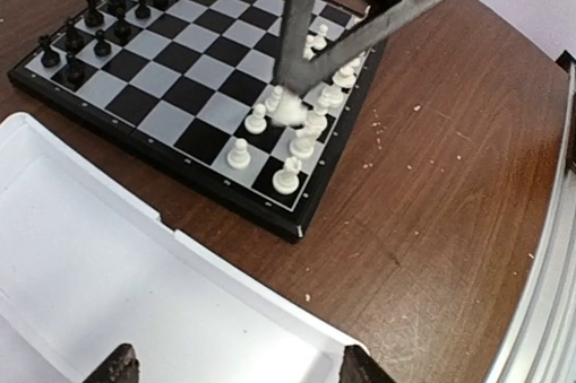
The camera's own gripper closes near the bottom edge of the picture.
> In the end effector's frame, where vertically is the black chessmen at (x=51, y=58) compared with the gripper's line of pointing?
5.3 cm up
> Along the line the hand is pointing, how far ahead of the fingertips does the white tray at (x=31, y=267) lie?
11.1 cm
> aligned with the board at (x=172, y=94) within 3 cm? Answer yes or no.
No
> How far should you strafe to line up with the white tray?
13.8 cm to the left
